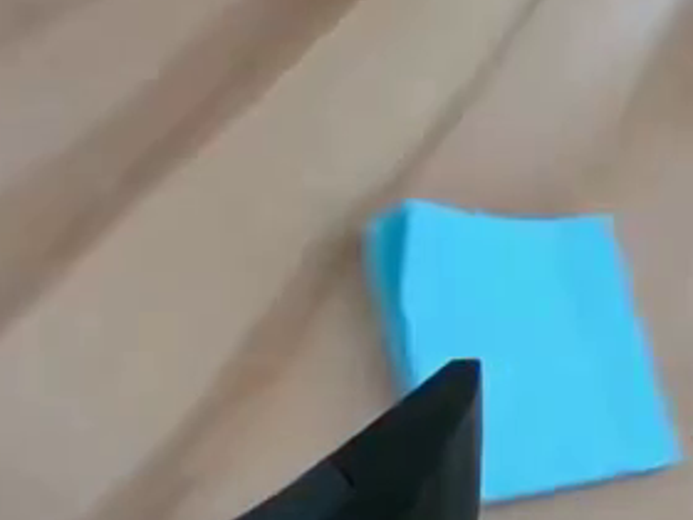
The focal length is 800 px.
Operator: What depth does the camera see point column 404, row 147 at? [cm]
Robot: roughly 23.5 centimetres
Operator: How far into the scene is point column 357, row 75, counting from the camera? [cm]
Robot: roughly 24.2 centimetres
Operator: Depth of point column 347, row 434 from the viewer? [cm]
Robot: roughly 18.6 centimetres
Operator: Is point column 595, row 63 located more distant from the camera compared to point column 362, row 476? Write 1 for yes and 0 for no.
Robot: 1
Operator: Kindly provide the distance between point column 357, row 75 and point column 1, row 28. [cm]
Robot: roughly 9.0 centimetres
